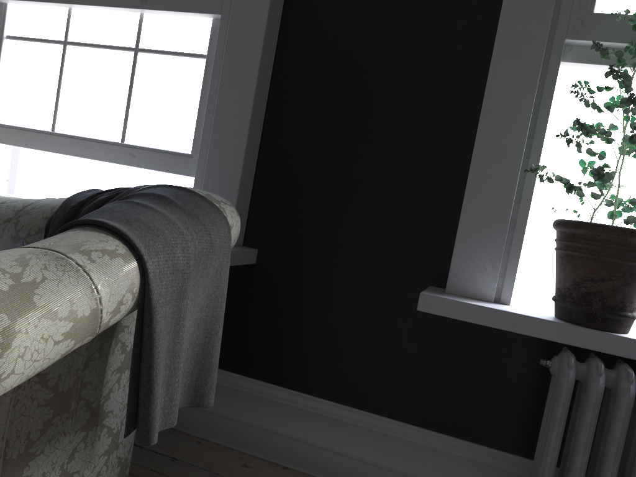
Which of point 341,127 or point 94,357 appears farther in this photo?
point 341,127

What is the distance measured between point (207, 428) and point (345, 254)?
1.03m

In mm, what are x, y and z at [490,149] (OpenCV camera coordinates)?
(643, -370, 2046)

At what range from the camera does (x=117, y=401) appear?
1495mm

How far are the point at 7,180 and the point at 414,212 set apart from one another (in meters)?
2.50

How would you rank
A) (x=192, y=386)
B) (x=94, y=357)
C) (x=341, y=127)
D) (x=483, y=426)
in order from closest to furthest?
(x=94, y=357)
(x=192, y=386)
(x=483, y=426)
(x=341, y=127)

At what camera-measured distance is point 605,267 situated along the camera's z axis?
5.81 ft

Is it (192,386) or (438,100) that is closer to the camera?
(192,386)

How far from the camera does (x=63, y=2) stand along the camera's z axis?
267cm

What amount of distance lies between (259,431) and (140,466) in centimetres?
53

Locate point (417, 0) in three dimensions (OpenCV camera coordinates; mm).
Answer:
(406, -1022, 2258)

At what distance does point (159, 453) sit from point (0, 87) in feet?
6.79

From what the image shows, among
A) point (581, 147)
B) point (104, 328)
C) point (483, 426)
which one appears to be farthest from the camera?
point (483, 426)

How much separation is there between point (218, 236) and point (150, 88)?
60.1 inches

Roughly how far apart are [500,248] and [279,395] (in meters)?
1.15

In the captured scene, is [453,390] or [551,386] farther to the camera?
[453,390]

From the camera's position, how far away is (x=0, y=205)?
220 centimetres

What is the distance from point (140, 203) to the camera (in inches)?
50.7

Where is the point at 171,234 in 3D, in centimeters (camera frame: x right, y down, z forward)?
(-32, -3, 122)

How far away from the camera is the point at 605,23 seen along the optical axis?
1.95 metres

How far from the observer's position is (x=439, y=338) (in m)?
2.25

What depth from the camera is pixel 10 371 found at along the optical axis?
85cm

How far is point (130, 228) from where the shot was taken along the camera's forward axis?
1160 millimetres
